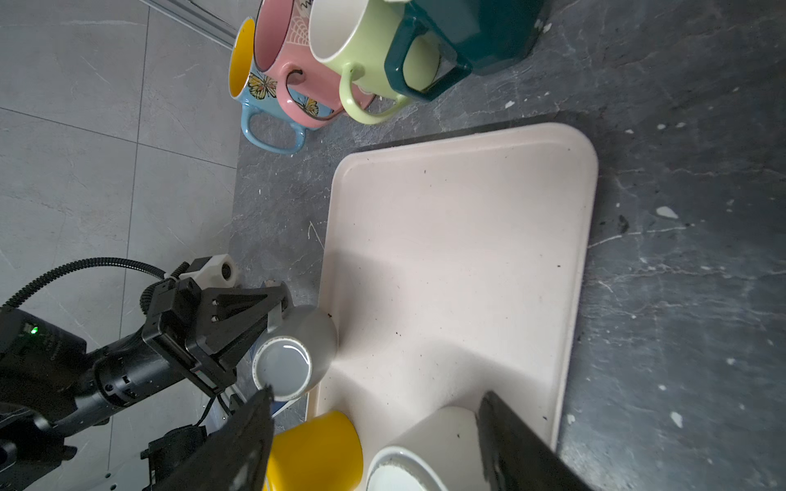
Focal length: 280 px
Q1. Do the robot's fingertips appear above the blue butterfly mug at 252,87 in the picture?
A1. No

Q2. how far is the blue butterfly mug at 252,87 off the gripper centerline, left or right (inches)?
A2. left: 5.8

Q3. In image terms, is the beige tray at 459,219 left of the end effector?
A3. No

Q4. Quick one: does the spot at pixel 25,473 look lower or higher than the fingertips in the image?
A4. Lower

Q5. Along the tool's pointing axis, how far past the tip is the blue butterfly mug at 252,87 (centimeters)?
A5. 29.4

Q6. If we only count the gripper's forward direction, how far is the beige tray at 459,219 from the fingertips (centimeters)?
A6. 16.2

